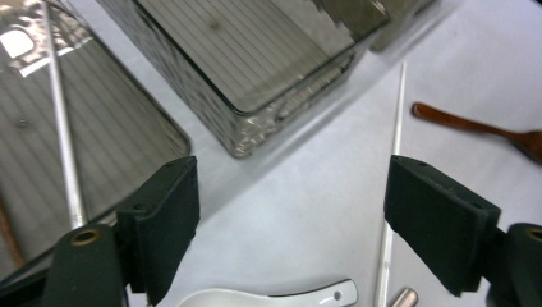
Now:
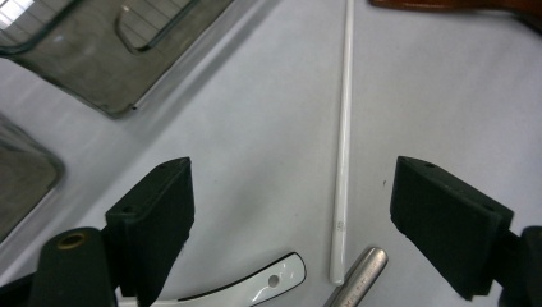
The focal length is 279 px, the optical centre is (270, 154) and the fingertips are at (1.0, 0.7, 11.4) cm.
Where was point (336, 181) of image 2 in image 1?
[383, 232]
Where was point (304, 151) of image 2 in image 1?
[362, 206]
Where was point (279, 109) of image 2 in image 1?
[347, 174]
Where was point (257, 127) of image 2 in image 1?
[331, 183]
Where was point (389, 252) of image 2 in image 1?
[419, 294]
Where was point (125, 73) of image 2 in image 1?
[263, 131]
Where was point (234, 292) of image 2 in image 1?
[310, 297]
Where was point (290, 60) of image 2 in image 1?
[357, 142]
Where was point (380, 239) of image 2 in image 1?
[412, 283]
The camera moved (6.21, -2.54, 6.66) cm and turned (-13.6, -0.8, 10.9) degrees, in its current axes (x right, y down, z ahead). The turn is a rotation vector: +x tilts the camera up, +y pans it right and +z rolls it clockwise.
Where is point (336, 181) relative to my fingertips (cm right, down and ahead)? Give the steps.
Same point in image 1: (383, 232)
Lens distortion: small
Without the rotation = (383, 232) rotated by (13.6, 0.8, -10.9) degrees = (391, 142)
Shift in x = 391 - 336 = 55 px
Pixels from centre = 391 - 270 = 121 px
Depth = (focal length * move right - pixels from centre * move ahead) / shift = (279 * 6.21 - 121 * 6.66) / 55 = (1732.59 - 805.86) / 55 = 926.73 / 55 = 16.8 cm
Right of the camera = (x - centre x) * depth / focal length = (336 - 270) * 16.8 / 279 = 4.0 cm
Down from the camera = (y - centre y) * depth / focal length = (181 - 154) * 16.8 / 279 = 1.6 cm
Offset = (right, down, depth) - fingertips = (4.0, 1.6, 16.8) - (1.0, 0.7, 11.4) = (3.0, 0.9, 5.4) cm
Between the fingers? no
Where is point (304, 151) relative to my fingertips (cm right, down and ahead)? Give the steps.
Same point in image 1: (362, 206)
Lens distortion: small
Without the rotation = (362, 206) rotated by (13.6, 0.8, -10.9) degrees = (367, 121)
Shift in x = 367 - 304 = 63 px
Pixels from centre = 367 - 270 = 97 px
Depth = (focal length * move right - pixels from centre * move ahead) / shift = (279 * 6.21 - 97 * 6.66) / 63 = (1732.59 - 646.02) / 63 = 1086.57 / 63 = 17.2 cm
Right of the camera = (x - centre x) * depth / focal length = (304 - 270) * 17.2 / 279 = 2.1 cm
Down from the camera = (y - centre y) * depth / focal length = (151 - 154) * 17.2 / 279 = -0.2 cm
Offset = (right, down, depth) - fingertips = (2.1, -0.2, 17.2) - (1.0, 0.7, 11.4) = (1.1, -0.9, 5.8) cm
Between the fingers? no
